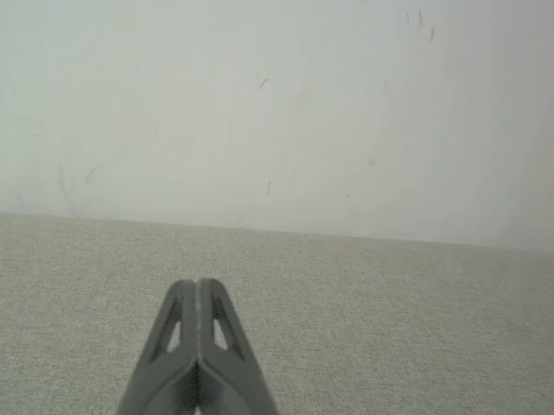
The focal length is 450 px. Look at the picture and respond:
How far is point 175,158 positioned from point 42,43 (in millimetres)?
198

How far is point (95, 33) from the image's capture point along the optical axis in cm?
48.1

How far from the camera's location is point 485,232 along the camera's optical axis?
0.671 m

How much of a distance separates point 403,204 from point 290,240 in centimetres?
24.7

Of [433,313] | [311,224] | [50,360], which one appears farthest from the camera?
[311,224]

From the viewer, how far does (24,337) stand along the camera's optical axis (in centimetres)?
25.1

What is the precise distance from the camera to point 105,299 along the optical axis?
0.981 feet

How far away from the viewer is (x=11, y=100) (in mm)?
496

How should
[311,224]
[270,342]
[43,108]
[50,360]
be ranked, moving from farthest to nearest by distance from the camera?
1. [311,224]
2. [43,108]
3. [270,342]
4. [50,360]

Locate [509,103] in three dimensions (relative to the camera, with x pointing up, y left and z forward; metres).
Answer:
(0.126, -0.280, 0.593)

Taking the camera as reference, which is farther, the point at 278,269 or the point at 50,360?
the point at 278,269

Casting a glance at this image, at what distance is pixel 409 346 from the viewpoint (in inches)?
12.12

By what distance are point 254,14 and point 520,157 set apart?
390 mm

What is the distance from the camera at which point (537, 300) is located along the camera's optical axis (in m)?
0.398

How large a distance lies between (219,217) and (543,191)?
0.438 m

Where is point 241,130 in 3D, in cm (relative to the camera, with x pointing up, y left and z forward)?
(9.5, 4.5, 55.5)

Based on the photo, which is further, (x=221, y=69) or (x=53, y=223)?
(x=221, y=69)

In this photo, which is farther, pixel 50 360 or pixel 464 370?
pixel 464 370

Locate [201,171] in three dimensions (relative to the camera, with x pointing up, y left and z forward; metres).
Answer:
(0.046, 0.097, 0.570)

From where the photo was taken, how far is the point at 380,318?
333 millimetres

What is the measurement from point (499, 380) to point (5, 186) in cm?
56.2

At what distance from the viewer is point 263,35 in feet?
1.683
